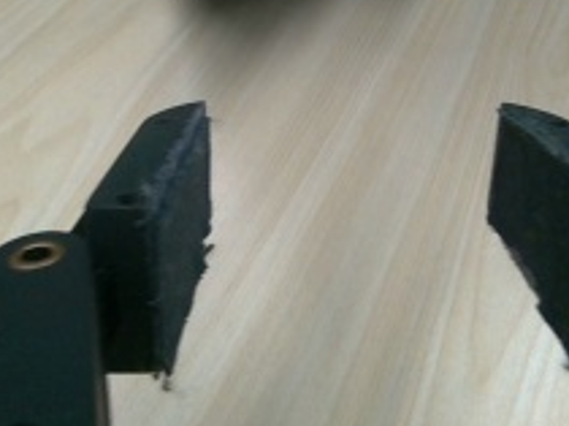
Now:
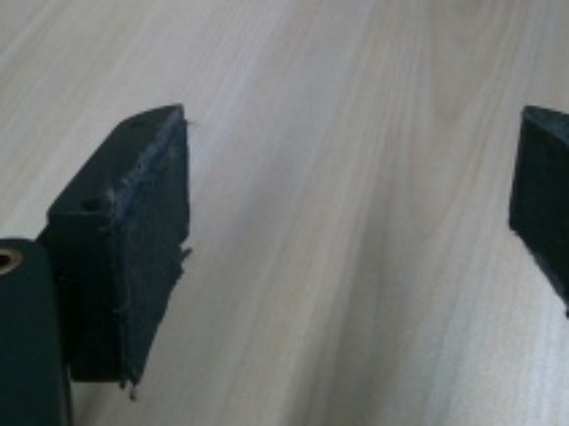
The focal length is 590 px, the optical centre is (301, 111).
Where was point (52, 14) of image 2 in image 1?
[192, 37]
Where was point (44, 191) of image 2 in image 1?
hidden
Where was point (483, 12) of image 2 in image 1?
out of view
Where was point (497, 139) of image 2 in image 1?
out of view
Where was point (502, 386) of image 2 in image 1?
out of view
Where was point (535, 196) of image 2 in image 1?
on the gripper
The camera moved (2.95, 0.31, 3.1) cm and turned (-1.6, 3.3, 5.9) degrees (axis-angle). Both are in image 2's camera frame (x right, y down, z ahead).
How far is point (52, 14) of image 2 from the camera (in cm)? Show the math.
In image 1: (192, 37)
Lens distortion: small
Corrected for the turn = (192, 37) rotated by (1.6, -3.3, -5.9) degrees = (148, 33)
Parallax in x = 148 - 52 = 96 px
Pixels from centre = 148 - 301 = -153 px
Depth = (focal length * move right - pixels from centre * move ahead) / parallax = (590 * 2.95 - (-153) * 3.1) / 96 = (1740.5 - (-474.3)) / 96 = 2214.8 / 96 = 23.1 cm
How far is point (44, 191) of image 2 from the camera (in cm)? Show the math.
In image 1: hidden, so can't triangulate
Estimated depth: about 18.4 cm
